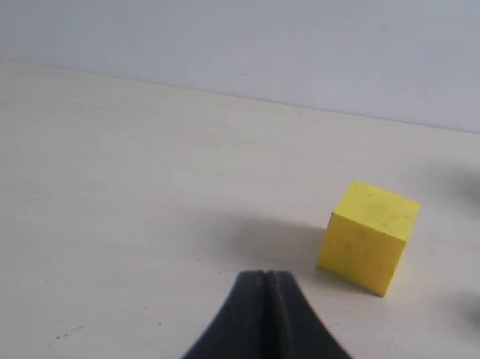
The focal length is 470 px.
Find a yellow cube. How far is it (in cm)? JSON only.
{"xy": [369, 227], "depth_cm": 36.0}
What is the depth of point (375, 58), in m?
0.641
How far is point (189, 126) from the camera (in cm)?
58.1
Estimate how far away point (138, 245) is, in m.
0.394
